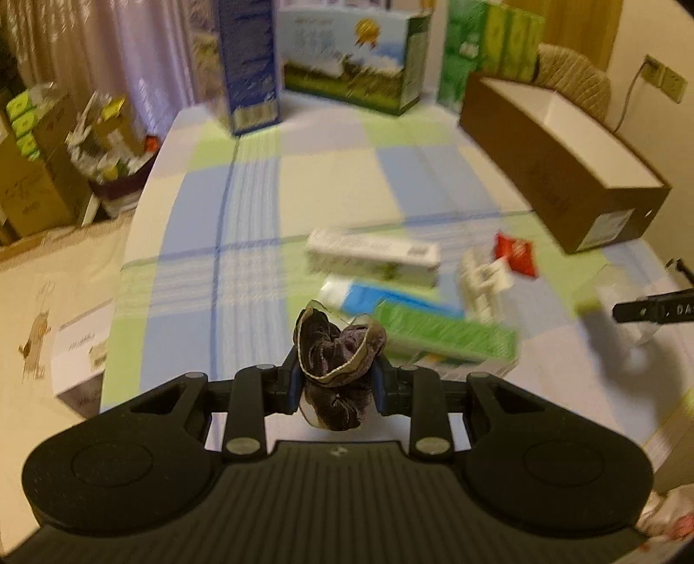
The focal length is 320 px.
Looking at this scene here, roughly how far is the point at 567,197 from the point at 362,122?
1.213 ft

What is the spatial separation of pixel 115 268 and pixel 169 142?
14.65 inches

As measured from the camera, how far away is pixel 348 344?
0.13 meters

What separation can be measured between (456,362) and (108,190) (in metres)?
1.10

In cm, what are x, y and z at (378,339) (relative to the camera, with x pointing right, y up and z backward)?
(1.5, -2.5, -12.8)

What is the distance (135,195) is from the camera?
883mm

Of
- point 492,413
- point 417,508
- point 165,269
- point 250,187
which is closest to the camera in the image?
point 417,508

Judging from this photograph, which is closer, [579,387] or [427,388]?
[427,388]

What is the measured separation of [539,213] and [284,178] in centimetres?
36.7

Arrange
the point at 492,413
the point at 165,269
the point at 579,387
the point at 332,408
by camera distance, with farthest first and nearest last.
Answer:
the point at 165,269 → the point at 579,387 → the point at 332,408 → the point at 492,413

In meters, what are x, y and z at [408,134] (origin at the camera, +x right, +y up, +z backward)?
(0.116, 0.248, -0.518)

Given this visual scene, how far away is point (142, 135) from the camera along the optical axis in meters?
0.89

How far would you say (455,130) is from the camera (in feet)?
1.77

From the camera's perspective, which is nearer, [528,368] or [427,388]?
[427,388]

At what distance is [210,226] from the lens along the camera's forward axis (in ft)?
1.20

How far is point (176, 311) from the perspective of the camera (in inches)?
11.55

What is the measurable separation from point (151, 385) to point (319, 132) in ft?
1.49

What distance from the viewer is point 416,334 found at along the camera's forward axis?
22.2cm

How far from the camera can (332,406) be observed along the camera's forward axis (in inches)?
4.69

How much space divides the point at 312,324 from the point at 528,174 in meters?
0.43

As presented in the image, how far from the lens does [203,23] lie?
357 mm

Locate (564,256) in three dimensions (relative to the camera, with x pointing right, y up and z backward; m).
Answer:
(0.296, 0.027, -0.356)

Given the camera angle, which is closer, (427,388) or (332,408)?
(427,388)
